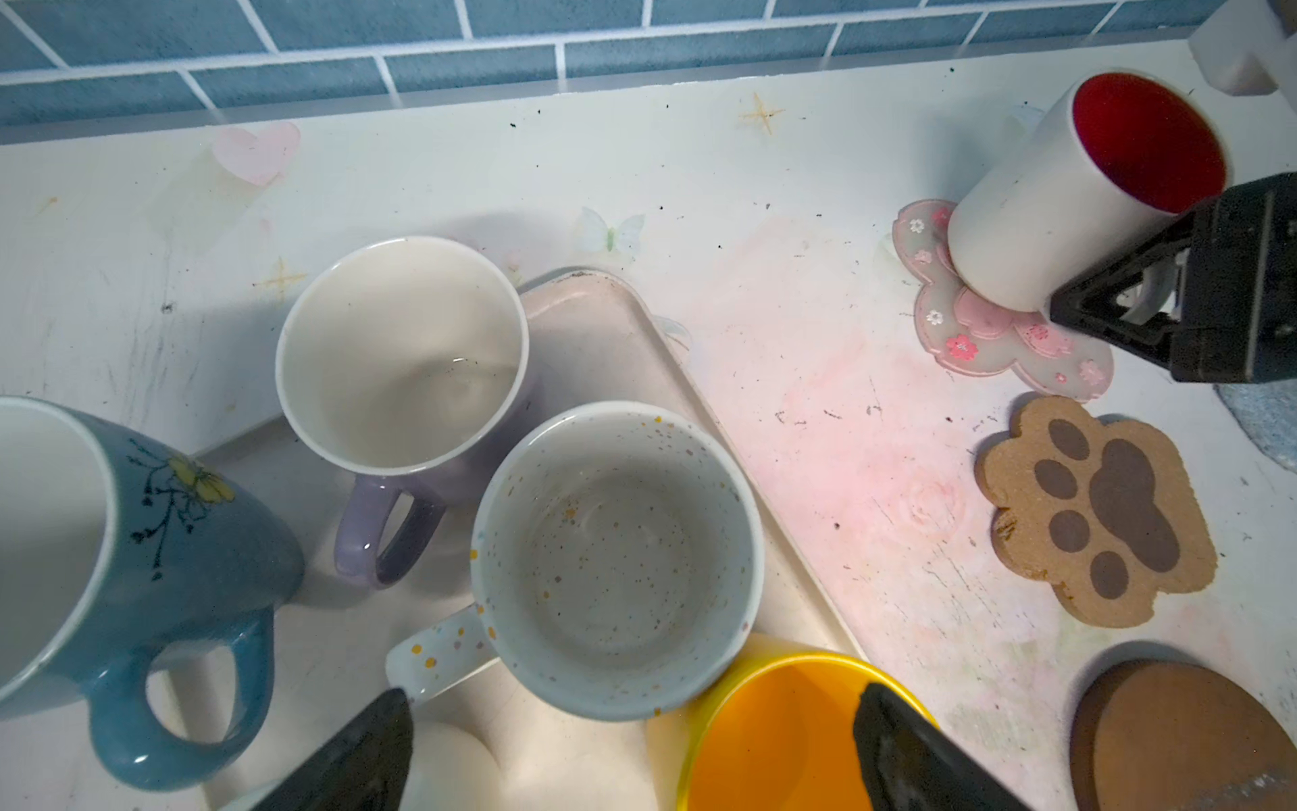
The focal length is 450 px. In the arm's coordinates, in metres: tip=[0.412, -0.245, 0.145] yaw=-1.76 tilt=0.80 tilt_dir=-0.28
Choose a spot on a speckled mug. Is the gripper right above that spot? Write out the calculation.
Speckled mug: at (617, 555)
Going straight down, the gripper lands at: (610, 638)
Offset right in the picture ~ 0.002 m
Offset up in the picture ~ 0.036 m
Picture right, in the arm's axes = (cos(yaw), sin(yaw)) = (cos(-1.76), sin(-1.76)) = (-0.188, -0.982)
Picture up, in the arm's axes = (-sin(yaw), cos(yaw)) = (0.982, -0.188)
Move = offset right * picture right + offset up * picture up = 0.002 * (-0.188, -0.982) + 0.036 * (0.982, -0.188) = (0.035, -0.009) m
New position = tip + move = (0.412, -0.245) + (0.035, -0.009) = (0.447, -0.254) m
Length of the move = sqrt(0.035**2 + (-0.009)**2) = 0.036 m
Lined up (within 0.02 m)? 0.036 >= 0.02, so no
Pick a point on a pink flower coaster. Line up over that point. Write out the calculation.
Pink flower coaster: at (997, 343)
Going straight down, the gripper lands at: (610, 638)
Offset right in the picture ~ 0.235 m
Offset up in the picture ~ 0.156 m
Picture right, in the arm's axes = (cos(yaw), sin(yaw)) = (cos(-1.76), sin(-1.76)) = (-0.188, -0.982)
Picture up, in the arm's axes = (-sin(yaw), cos(yaw)) = (0.982, -0.188)
Move = offset right * picture right + offset up * picture up = 0.235 * (-0.188, -0.982) + 0.156 * (0.982, -0.188) = (0.109, -0.260) m
New position = tip + move = (0.412, -0.245) + (0.109, -0.260) = (0.521, -0.505) m
Length of the move = sqrt(0.109**2 + (-0.260)**2) = 0.282 m
Lined up before moving (within 0.02 m)? 0.282 >= 0.02, so no
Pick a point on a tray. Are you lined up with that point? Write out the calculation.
Tray: at (596, 330)
Going straight down, the gripper lands at: (610, 638)
Offset right in the picture ~ -0.011 m
Offset up in the picture ~ 0.155 m
Picture right, in the arm's axes = (cos(yaw), sin(yaw)) = (cos(-1.76), sin(-1.76)) = (-0.188, -0.982)
Picture up, in the arm's axes = (-sin(yaw), cos(yaw)) = (0.982, -0.188)
Move = offset right * picture right + offset up * picture up = -0.011 * (-0.188, -0.982) + 0.155 * (0.982, -0.188) = (0.154, -0.018) m
New position = tip + move = (0.412, -0.245) + (0.154, -0.018) = (0.566, -0.263) m
Length of the move = sqrt(0.154**2 + (-0.018)**2) = 0.155 m
Lined up (within 0.02 m)? 0.155 >= 0.02, so no
